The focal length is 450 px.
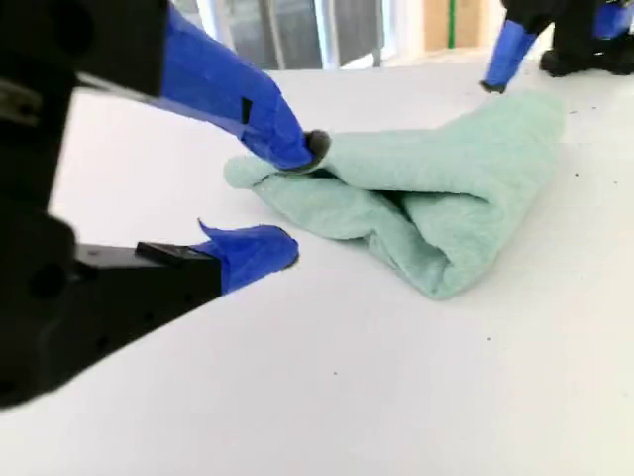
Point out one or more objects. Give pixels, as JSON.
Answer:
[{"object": "pale tan panel", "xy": [436, 22]}]

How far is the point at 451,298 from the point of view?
9.77 inches

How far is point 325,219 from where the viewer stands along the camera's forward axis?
31.3cm

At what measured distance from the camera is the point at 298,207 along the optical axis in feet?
1.06

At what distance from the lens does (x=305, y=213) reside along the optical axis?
1.053ft
